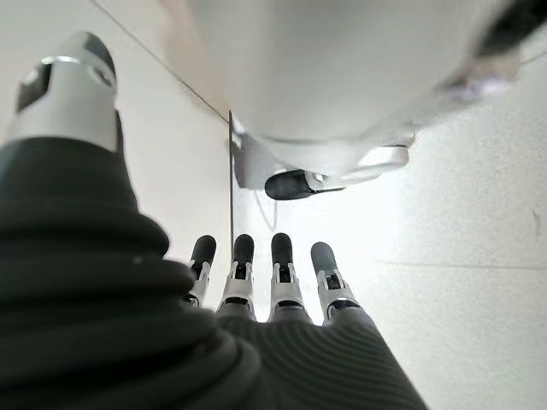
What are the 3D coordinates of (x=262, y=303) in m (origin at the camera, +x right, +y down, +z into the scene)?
(0.017, 0.250, 0.592)

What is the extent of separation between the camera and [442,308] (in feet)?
1.829

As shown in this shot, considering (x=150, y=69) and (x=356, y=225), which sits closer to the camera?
(x=150, y=69)

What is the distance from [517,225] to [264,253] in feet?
1.659

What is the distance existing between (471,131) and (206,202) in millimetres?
551

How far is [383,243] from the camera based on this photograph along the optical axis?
57.6 cm

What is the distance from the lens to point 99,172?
6.3cm

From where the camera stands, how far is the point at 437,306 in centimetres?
55.9

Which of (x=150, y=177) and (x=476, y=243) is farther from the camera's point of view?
(x=476, y=243)

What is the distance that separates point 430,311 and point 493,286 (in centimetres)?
12.9

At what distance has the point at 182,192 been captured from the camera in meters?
0.347

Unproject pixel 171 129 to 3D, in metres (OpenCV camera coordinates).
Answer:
(-0.101, -0.073, 0.326)

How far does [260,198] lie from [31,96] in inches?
21.79

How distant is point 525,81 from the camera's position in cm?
55.4

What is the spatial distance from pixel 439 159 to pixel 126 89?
1.936 ft

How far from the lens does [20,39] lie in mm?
160

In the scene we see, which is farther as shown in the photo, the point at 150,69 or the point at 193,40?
the point at 193,40

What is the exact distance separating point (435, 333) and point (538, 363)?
0.643ft

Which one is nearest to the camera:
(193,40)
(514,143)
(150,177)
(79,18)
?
(79,18)

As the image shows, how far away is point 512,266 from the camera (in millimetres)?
546

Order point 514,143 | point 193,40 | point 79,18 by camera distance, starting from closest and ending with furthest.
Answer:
point 79,18
point 193,40
point 514,143

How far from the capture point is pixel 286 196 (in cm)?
59.0

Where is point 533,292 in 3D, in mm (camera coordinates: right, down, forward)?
(546, 202, 540)
